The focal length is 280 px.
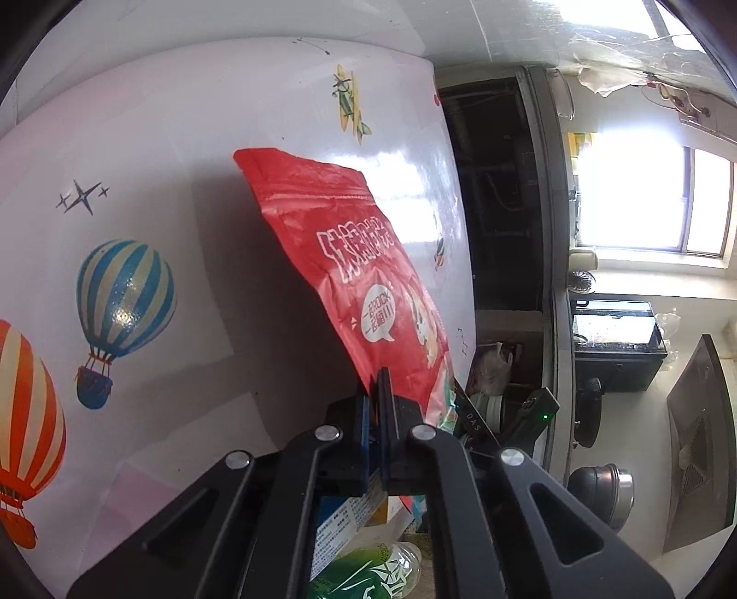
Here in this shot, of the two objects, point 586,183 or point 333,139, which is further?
point 586,183

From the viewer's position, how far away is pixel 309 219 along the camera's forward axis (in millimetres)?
114

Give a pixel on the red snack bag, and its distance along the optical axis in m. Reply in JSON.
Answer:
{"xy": [349, 257], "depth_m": 0.126}

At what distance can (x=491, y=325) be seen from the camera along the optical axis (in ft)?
3.658

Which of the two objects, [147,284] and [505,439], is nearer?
[147,284]

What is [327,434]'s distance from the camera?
0.080 meters

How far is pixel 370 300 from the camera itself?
12.9 cm

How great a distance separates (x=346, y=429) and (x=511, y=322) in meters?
1.163

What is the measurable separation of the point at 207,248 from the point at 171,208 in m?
0.025

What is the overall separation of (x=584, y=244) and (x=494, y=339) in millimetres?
986

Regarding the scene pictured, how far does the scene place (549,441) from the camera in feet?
2.044

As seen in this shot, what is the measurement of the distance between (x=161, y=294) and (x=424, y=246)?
0.285 meters

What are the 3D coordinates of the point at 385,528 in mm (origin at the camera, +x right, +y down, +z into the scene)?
(21, 258, 262)

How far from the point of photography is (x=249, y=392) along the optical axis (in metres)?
0.132

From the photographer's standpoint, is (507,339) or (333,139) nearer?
(333,139)

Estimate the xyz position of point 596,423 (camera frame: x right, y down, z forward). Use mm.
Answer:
(845, 418, 728)

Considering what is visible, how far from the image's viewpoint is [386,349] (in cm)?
13.3

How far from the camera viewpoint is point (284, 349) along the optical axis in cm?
15.2
